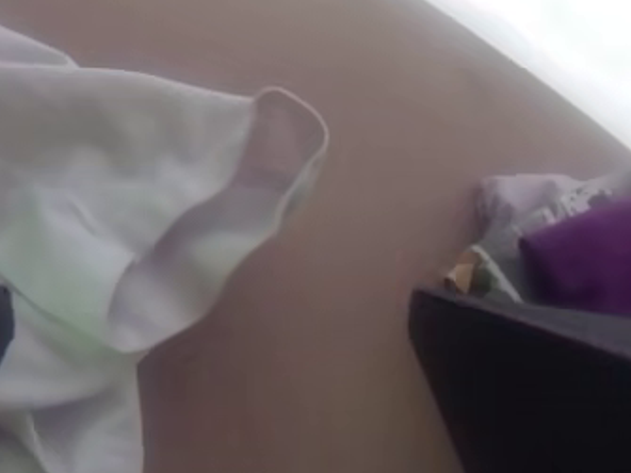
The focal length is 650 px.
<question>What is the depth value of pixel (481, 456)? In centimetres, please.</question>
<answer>9.0</answer>
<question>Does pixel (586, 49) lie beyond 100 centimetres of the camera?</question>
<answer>no</answer>
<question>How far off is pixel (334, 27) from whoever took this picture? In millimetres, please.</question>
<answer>414</answer>
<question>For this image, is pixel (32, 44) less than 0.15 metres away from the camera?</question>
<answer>no</answer>
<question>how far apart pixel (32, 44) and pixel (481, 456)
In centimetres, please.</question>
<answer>34.3</answer>
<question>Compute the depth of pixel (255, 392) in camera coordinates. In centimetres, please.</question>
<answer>33.0</answer>
